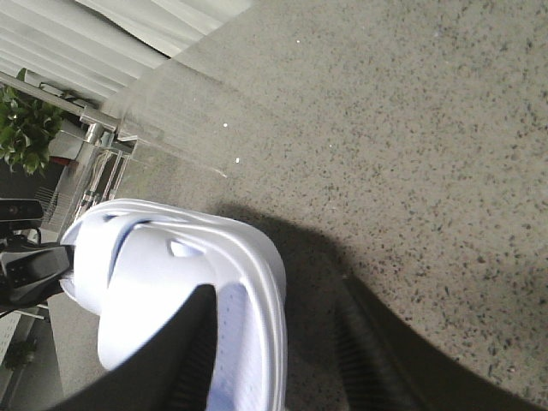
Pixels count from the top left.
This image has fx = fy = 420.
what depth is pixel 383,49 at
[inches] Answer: It's roughly 12.4 inches from the lens.
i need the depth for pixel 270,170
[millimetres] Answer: The depth is 387 millimetres.
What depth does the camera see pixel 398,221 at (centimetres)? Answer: Close to 24.3 centimetres.
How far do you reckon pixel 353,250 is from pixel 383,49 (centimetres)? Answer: It comes to 15.5 centimetres.
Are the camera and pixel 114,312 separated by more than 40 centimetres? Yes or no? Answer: no
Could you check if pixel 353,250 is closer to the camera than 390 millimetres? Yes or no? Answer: yes
